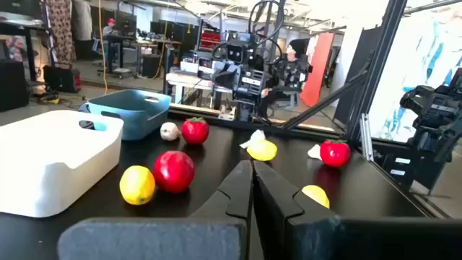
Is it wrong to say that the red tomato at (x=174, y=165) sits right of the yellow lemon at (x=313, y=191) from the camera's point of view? yes
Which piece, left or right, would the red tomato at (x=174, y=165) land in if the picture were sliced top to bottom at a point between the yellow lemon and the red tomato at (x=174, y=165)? left
